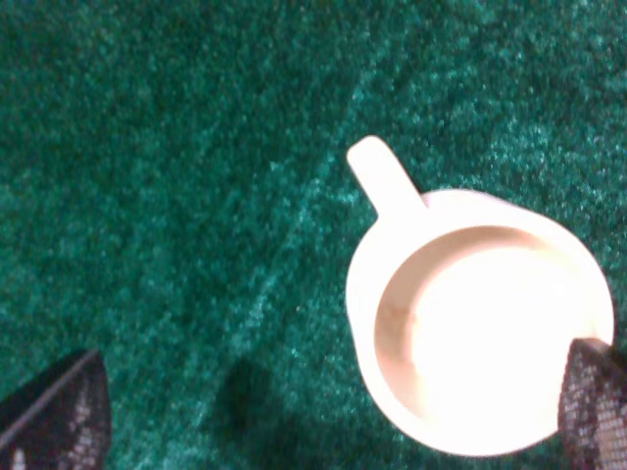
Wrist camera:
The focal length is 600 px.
[request] distance from camera to the point at (433, 275)? (in cm)
[reply] 16.1 cm
[request] distance from camera to the cream cup at (480, 333)? (in cm)
[reply] 15.9 cm
[request] distance from camera to the little handle at (384, 178)? (in cm)
[reply] 13.0 cm
[request] distance from camera to the point at (86, 95)? (in cm)
[reply] 15.5 cm
